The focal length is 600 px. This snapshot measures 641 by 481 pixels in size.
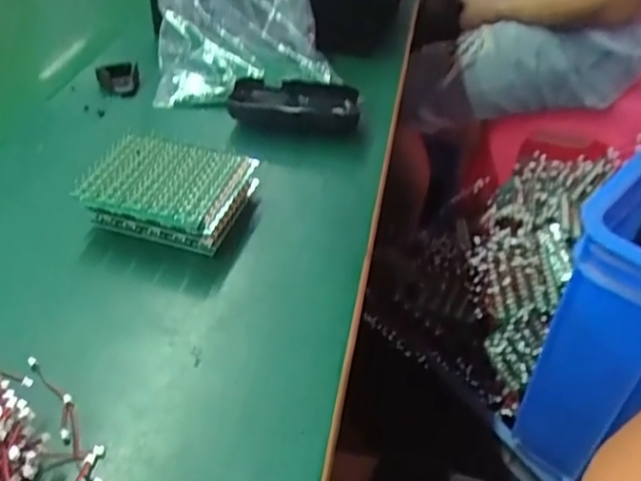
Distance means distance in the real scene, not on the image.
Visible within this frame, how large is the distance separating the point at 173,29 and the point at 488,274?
0.478m

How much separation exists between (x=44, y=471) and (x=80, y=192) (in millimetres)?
177

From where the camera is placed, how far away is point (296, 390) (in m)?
0.327

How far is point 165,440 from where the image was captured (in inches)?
11.76

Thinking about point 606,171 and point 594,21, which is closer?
point 606,171

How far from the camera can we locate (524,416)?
2.265 feet

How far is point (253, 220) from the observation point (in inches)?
16.85

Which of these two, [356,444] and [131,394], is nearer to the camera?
[131,394]

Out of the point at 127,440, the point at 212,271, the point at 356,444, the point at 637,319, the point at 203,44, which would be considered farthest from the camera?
the point at 356,444

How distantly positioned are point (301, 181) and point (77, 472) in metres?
0.261

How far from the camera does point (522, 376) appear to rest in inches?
29.70

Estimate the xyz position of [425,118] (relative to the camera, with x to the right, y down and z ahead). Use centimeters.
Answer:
(20.4, -23.7, 116.9)

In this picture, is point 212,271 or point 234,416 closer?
point 234,416

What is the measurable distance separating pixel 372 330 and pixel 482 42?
0.586 m

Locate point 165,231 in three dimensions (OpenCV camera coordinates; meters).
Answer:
(-0.101, -0.006, 0.393)

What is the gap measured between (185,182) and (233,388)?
0.476ft

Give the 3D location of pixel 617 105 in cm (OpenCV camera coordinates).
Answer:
(58.3, -26.4, 118.4)

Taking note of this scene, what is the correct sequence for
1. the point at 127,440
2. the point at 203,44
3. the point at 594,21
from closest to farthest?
the point at 127,440
the point at 203,44
the point at 594,21

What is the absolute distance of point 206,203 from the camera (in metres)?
0.389

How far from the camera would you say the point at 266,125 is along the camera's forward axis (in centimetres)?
52.5

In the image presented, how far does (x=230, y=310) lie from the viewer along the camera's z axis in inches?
14.43

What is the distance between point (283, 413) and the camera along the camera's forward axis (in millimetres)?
317

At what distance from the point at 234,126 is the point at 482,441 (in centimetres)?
51.2
